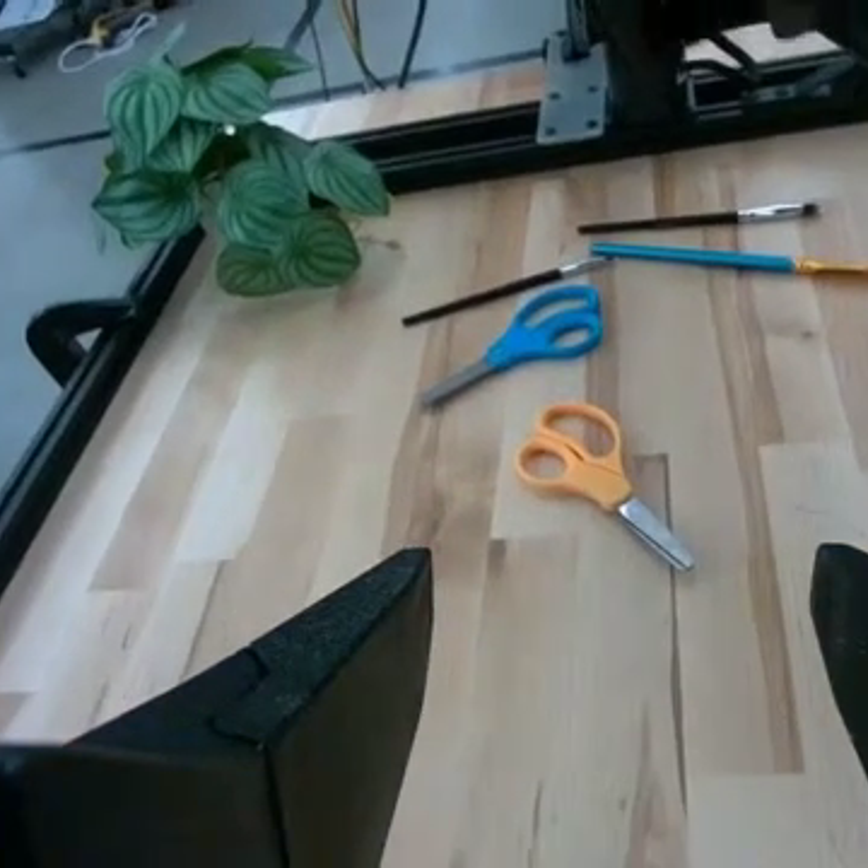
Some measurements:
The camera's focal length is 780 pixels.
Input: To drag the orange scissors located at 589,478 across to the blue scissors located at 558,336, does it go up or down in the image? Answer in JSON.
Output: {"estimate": "up"}
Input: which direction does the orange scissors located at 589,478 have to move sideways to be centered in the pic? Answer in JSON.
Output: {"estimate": "left"}
